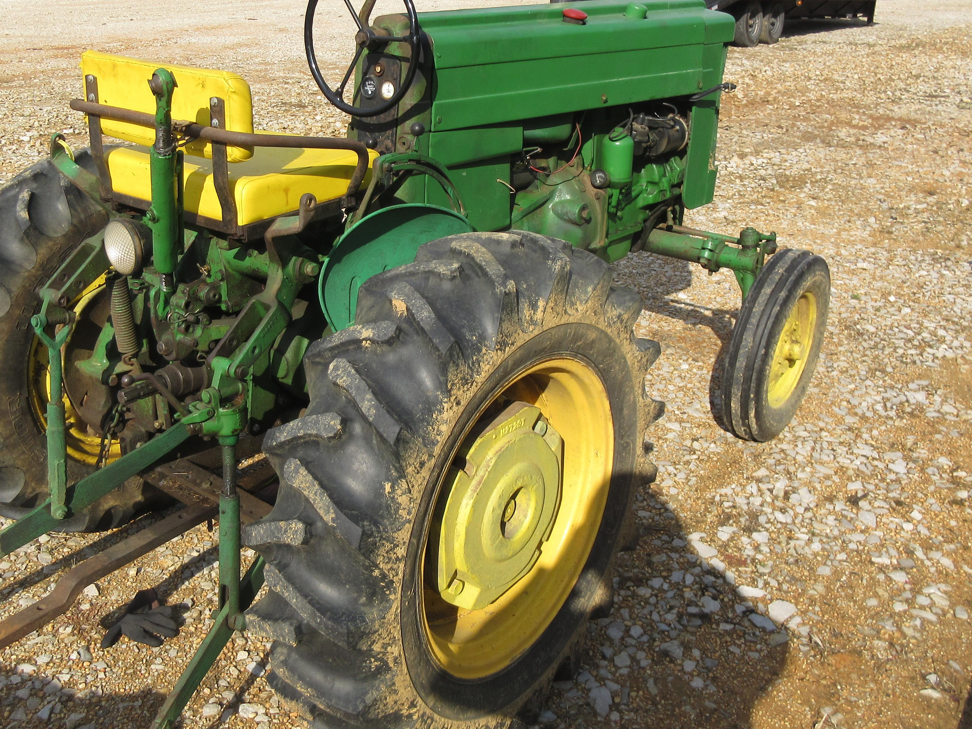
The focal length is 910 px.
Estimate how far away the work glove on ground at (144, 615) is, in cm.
268.9
